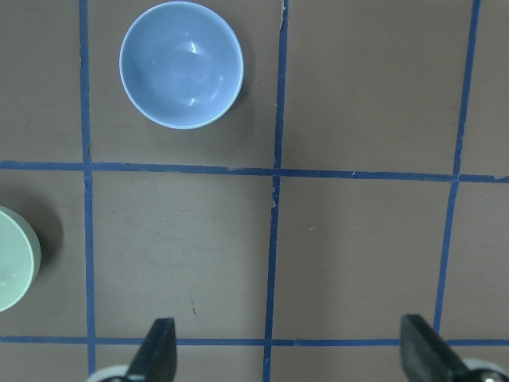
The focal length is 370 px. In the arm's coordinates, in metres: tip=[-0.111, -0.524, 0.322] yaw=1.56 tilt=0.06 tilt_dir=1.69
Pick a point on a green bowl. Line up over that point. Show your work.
Green bowl: at (20, 247)
Where the gripper would land: (253, 210)
Gap right in the picture ≈ -0.296 m
Gap up in the picture ≈ -0.035 m
Picture right, in the arm's axes = (cos(yaw), sin(yaw)) = (cos(1.56), sin(1.56)) = (0.011, 1.000)
Picture up, in the arm's axes = (-sin(yaw), cos(yaw)) = (-1.000, 0.011)
Move = gap right * picture right + gap up * picture up = -0.296 * (0.011, 1.000) + (-0.035) * (-1.000, 0.011) = (0.032, -0.296) m
Goal = tip + move = (-0.111, -0.524) + (0.032, -0.296) = (-0.079, -0.820) m
Length of the move = sqrt(0.032^2 + (-0.296)^2) = 0.298 m
Lined up already (within 0.02 m)? 0.298 >= 0.02, so no
